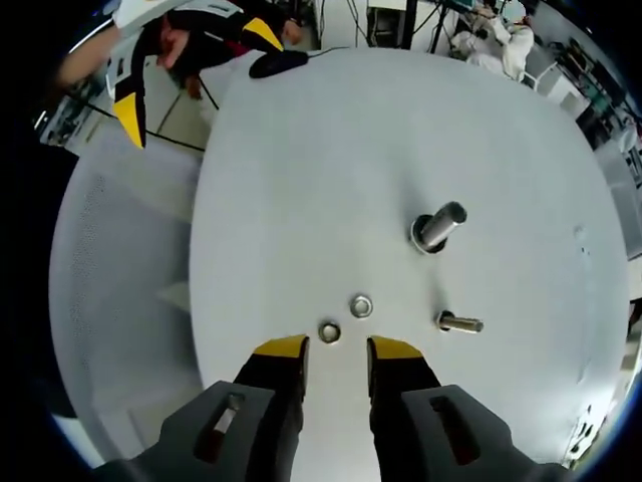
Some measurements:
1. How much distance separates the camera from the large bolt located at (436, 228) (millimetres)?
Approx. 139 millimetres.
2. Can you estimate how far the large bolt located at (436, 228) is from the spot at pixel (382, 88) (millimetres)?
Approx. 241 millimetres.
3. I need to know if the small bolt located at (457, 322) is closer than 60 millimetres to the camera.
No.
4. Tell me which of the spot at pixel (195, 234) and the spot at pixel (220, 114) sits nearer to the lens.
The spot at pixel (195, 234).
